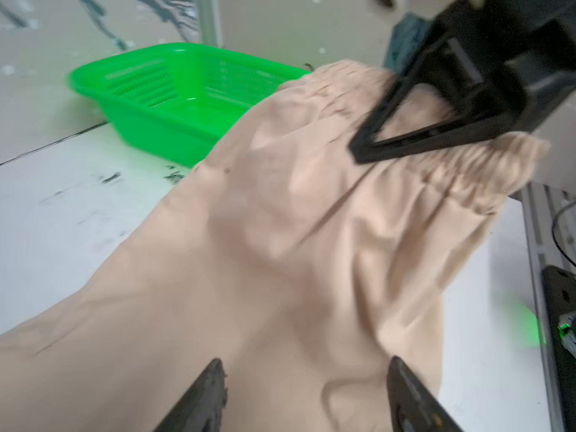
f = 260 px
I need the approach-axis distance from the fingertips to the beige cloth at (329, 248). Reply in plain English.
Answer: Ignoring sideways offset, the beige cloth at (329, 248) is ahead of the fingertips along the gripper's pointing direction by 7 cm.
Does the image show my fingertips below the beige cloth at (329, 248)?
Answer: Yes.
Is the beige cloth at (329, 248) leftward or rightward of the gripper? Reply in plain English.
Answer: To reach the beige cloth at (329, 248), the hand has to go right.
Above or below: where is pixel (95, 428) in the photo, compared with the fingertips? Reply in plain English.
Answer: Pixel (95, 428) appears below the fingertips in the photo.
